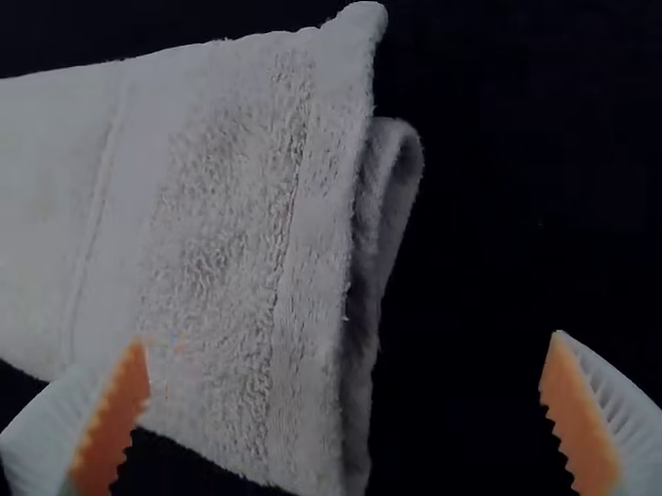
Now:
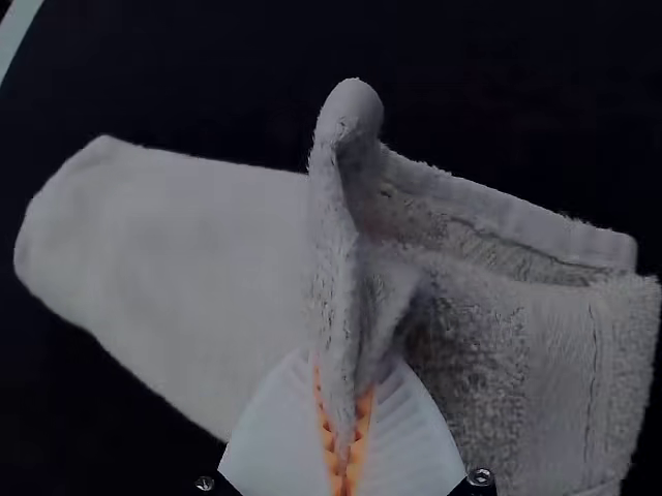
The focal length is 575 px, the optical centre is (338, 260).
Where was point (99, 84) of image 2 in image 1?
out of view
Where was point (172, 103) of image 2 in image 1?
out of view
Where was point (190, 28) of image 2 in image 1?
out of view
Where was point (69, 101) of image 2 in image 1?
out of view
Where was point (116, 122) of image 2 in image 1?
out of view
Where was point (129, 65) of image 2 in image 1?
out of view
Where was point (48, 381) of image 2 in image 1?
out of view
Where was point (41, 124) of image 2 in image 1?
out of view
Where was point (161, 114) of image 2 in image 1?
out of view
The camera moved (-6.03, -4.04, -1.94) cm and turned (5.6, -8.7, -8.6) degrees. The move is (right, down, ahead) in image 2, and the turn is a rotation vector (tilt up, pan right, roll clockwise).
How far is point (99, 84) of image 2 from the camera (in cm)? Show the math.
Match in image 1: out of view, so can't triangulate
Depth ≈ 38.5 cm
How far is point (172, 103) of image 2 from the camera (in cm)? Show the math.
Match in image 1: out of view, so can't triangulate
Depth ≈ 32.4 cm
